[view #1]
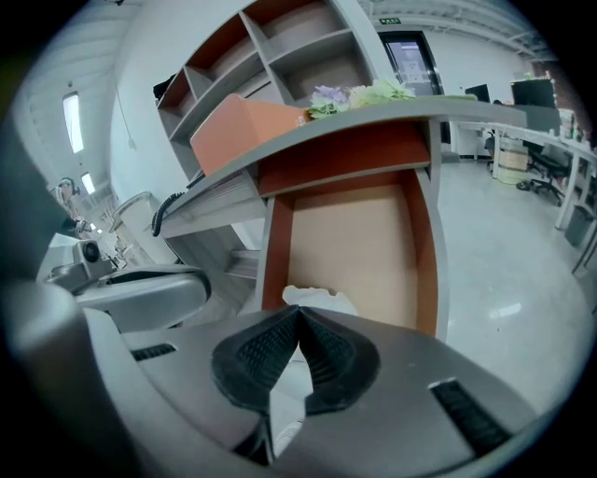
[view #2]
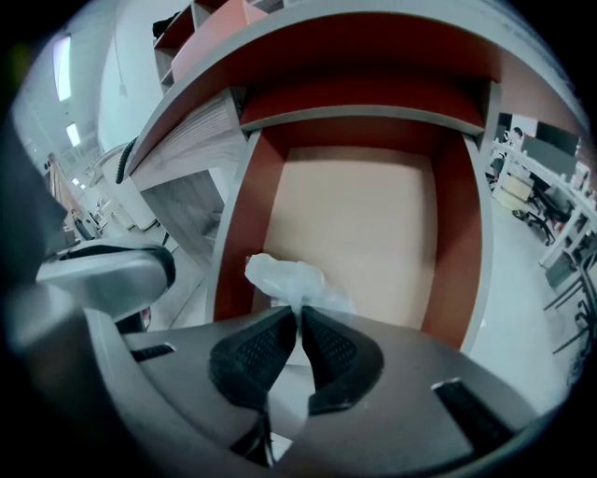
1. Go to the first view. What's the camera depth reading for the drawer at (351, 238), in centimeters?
The depth is 18.6 centimeters.
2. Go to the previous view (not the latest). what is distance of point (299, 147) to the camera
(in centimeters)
Roughly 15.0 centimeters.
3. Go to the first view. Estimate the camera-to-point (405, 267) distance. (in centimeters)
About 14.6 centimeters.
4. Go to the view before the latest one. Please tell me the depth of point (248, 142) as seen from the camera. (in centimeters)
15.1 centimeters.
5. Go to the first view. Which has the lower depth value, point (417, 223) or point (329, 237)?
Point (417, 223) is closer.
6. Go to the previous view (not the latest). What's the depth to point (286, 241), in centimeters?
Approximately 21.4 centimeters.
